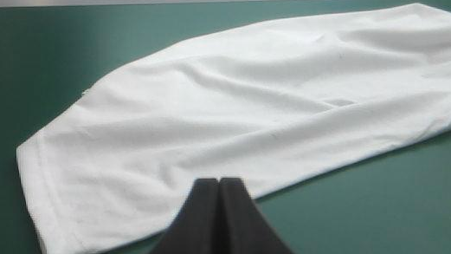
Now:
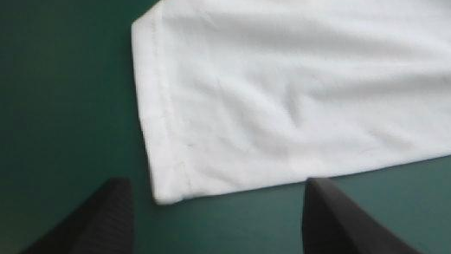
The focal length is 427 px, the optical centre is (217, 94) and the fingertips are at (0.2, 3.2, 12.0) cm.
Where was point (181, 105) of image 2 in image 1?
[68, 196]
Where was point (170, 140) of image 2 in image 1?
[60, 221]
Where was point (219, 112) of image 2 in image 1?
[103, 194]
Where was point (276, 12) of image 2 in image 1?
[140, 117]
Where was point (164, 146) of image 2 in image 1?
[54, 224]
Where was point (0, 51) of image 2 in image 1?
out of view
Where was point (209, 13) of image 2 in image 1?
[85, 127]
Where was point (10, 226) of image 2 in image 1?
out of view
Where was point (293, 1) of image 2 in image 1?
[153, 110]
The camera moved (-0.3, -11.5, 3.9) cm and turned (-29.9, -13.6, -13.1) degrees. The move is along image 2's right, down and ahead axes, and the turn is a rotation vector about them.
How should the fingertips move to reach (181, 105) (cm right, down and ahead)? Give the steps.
In image 1: (68, 196)
Lens distortion: small
With the camera's turn undone = (68, 196) rotated by (29.9, 13.6, 13.1) degrees = (181, -55)
Parallax in y = -55 - 105 = -160 px
Pixels from centre = -55 - 94 = -149 px
Depth = (focal length * move down - pixels from centre * move ahead) / parallax = (427 * (-11.5) - (-149) * 3.9) / (-160) = (-4910.5 - (-581.1)) / (-160) = -4329.4 / (-160) = 27.1 cm
Right of the camera = (x - centre x) * depth / focal length = (181 - 217) * 27.1 / 427 = -2.3 cm
Down from the camera = (y - centre y) * depth / focal length = (105 - 94) * 27.1 / 427 = 0.7 cm
From the fingertips = (right, down, depth) - fingertips = (-2.3, 0.7, 27.1) - (0.2, 3.2, 12.0) = (-2.5, -2.5, 15.1) cm
Would closing now pinch that exact spot? no
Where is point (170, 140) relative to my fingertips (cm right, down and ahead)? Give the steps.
In image 1: (60, 221)
Lens distortion: small
With the camera's turn undone = (60, 221) rotated by (29.9, 13.6, 13.1) degrees = (171, -33)
Parallax in y = -33 - 140 = -173 px
Pixels from centre = -33 - 94 = -127 px
Depth = (focal length * move down - pixels from centre * move ahead) / parallax = (427 * (-11.5) - (-127) * 3.9) / (-173) = (-4910.5 - (-495.3)) / (-173) = -4415.2 / (-173) = 25.5 cm
Right of the camera = (x - centre x) * depth / focal length = (170 - 217) * 25.5 / 427 = -2.8 cm
Down from the camera = (y - centre y) * depth / focal length = (140 - 94) * 25.5 / 427 = 2.7 cm
From the fingertips = (right, down, depth) - fingertips = (-2.8, 2.7, 25.5) - (0.2, 3.2, 12.0) = (-3.0, -0.5, 13.5) cm
Would closing now pinch that exact spot? no
